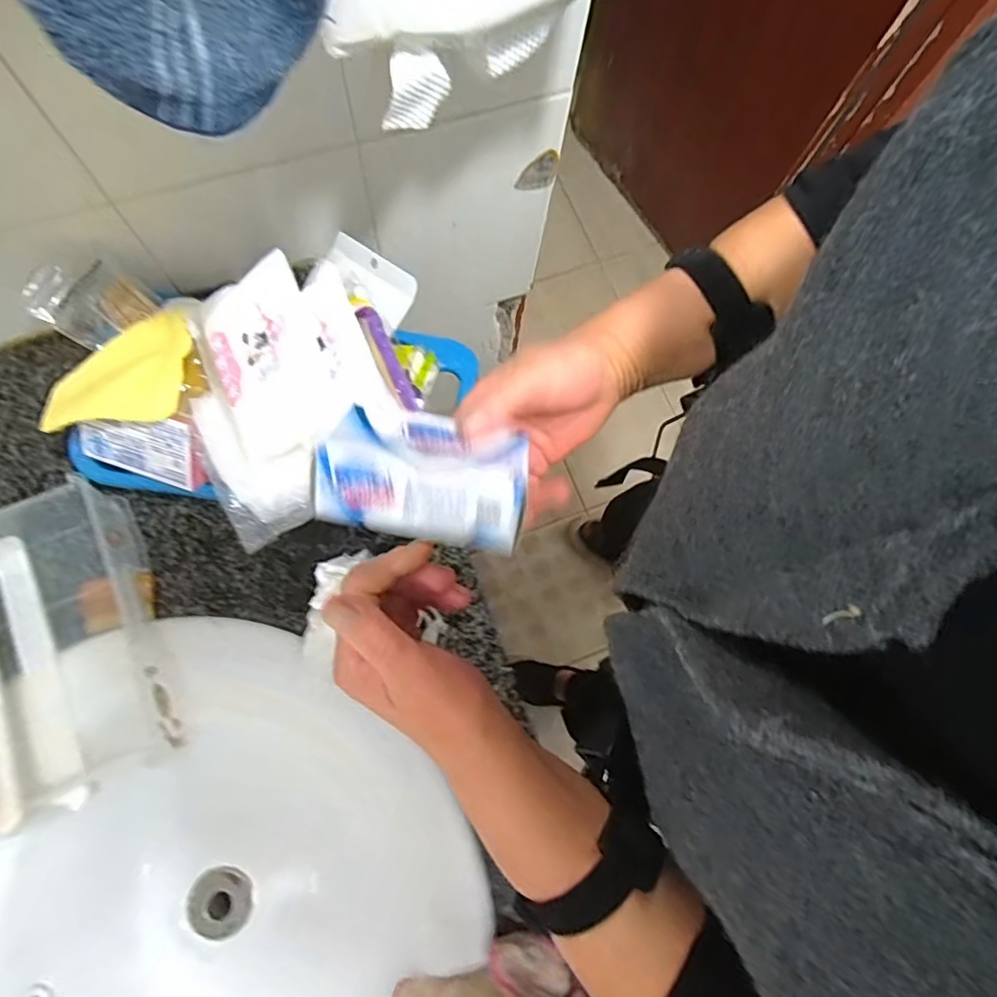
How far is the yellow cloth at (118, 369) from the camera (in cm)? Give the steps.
Edges: (41, 431), (190, 332)
Physical size ≈ 14.0 cm
Size in pixels = √((190 - 41)² + (431 - 332)²) = 179 px
Focal length ≈ 580 px
Depth = focal length · physical size / size in pixels = 580 · 14.0 / 179 = 45.4 cm
